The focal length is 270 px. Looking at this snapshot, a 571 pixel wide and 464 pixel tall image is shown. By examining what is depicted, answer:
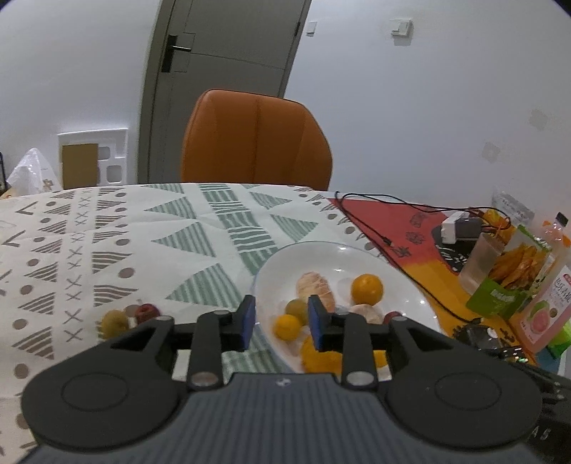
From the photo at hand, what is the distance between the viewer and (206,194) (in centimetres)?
43.2

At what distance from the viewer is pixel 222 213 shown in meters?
0.383

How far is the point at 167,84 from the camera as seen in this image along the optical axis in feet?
4.032

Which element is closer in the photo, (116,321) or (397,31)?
(116,321)

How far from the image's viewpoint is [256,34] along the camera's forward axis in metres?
1.251

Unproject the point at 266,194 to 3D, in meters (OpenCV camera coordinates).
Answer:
(-0.030, -0.081, 0.487)

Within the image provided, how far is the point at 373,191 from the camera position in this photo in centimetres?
105.9

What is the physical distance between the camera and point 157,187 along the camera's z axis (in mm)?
411

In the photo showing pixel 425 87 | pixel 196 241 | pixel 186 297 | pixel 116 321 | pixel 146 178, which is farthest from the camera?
pixel 146 178

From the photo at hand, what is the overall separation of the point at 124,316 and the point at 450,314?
1.383ft

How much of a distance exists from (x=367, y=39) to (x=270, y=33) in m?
0.683

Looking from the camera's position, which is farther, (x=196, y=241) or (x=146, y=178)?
(x=146, y=178)

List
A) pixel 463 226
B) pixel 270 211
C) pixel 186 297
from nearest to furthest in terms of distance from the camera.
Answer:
pixel 186 297, pixel 270 211, pixel 463 226

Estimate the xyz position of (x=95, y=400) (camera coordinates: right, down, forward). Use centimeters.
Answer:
(-4.4, 3.8, 4.2)

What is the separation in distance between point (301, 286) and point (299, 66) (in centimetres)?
159.4

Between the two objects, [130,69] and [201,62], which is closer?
[130,69]

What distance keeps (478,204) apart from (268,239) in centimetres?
69.3

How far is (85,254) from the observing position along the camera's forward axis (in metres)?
0.240

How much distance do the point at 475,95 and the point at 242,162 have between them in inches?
30.55

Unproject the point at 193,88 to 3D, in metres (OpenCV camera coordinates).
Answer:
(-0.525, -0.878, 1.312)

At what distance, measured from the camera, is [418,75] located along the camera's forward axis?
0.756 m

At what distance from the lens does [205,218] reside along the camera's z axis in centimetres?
36.3

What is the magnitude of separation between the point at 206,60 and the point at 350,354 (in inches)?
64.88
